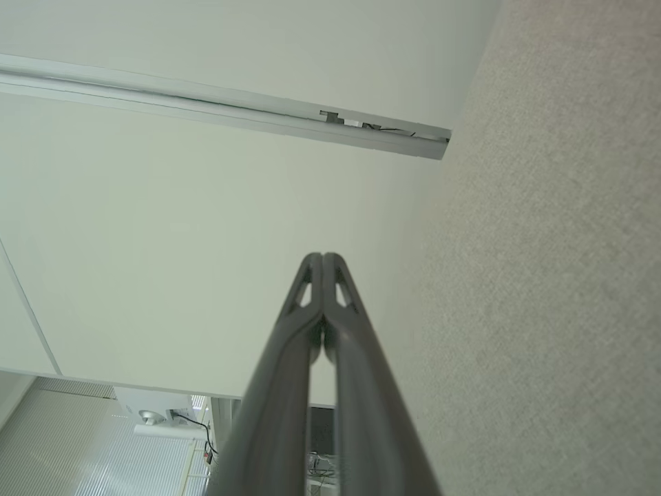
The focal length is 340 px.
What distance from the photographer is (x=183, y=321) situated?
39.04 inches

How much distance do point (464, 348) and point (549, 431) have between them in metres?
0.092

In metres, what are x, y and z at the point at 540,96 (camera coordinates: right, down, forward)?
(0.138, -0.100, 0.220)

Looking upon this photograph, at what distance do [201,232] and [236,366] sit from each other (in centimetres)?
53.7

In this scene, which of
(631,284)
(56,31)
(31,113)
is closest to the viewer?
(631,284)

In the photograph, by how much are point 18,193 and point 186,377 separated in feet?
2.440

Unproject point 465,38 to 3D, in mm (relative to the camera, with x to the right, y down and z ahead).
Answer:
(228, -353, 562)

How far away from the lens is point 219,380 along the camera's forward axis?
3.863 ft

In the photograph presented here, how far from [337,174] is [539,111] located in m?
0.511

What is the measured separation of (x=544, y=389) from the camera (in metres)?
0.185

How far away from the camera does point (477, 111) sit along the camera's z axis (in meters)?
0.318

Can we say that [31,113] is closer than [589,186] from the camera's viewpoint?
No

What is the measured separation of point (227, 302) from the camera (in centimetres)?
94.4

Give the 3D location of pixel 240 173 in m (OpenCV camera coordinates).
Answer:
(-0.190, -0.157, 0.710)

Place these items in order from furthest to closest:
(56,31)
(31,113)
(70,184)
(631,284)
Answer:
1. (70,184)
2. (31,113)
3. (56,31)
4. (631,284)

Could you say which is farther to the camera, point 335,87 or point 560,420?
point 335,87

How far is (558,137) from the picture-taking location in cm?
19.9

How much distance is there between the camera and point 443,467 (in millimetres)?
273

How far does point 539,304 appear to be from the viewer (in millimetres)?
197

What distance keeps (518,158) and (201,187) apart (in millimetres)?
646

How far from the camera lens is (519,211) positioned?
22.6 centimetres

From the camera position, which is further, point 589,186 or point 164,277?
point 164,277

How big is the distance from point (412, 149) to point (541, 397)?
572 millimetres
